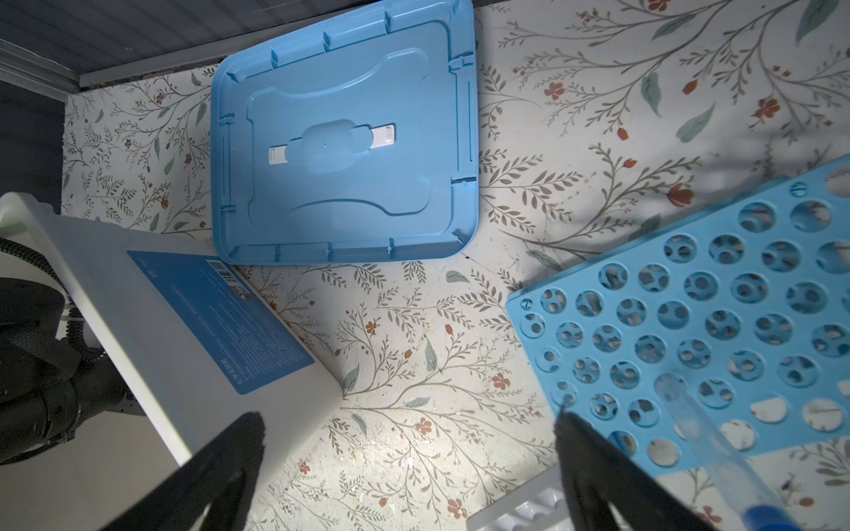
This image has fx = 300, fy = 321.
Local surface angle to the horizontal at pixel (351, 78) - 0 degrees
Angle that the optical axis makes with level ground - 73 degrees
